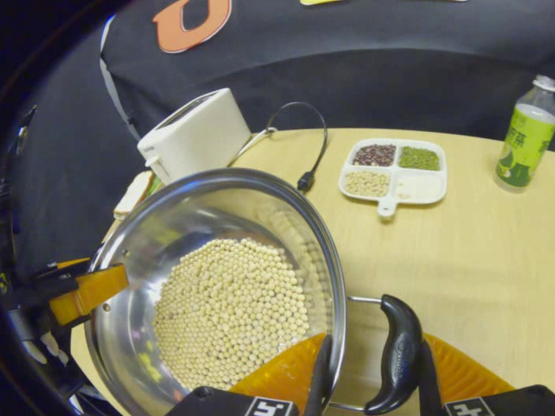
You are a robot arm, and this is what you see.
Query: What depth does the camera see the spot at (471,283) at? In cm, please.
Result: 20.8 centimetres
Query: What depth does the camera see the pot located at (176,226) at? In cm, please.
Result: 26.9 centimetres
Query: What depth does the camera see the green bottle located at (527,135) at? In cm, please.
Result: 19.3 centimetres
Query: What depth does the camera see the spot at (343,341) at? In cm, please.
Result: 11.2 centimetres
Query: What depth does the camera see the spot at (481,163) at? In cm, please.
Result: 32.9 centimetres
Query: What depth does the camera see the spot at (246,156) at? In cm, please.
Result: 55.9 centimetres
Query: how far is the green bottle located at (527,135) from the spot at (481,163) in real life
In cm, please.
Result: 14.3 centimetres
